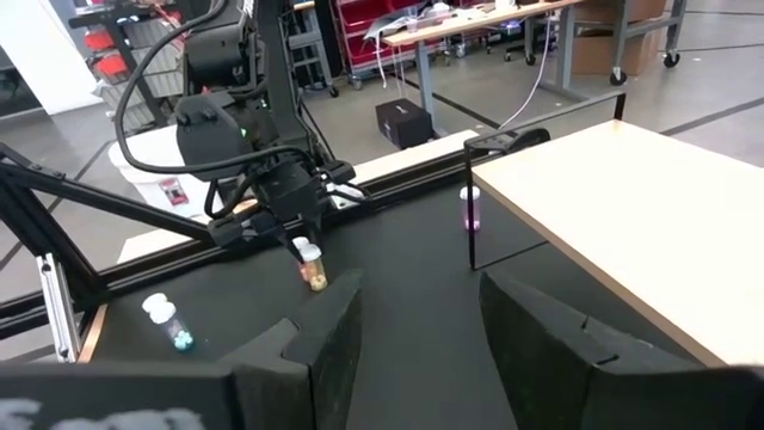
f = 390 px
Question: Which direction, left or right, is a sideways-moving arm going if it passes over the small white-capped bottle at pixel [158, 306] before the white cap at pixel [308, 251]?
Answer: right

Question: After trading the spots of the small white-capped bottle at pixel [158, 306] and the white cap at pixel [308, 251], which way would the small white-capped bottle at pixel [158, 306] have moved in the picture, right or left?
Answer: right

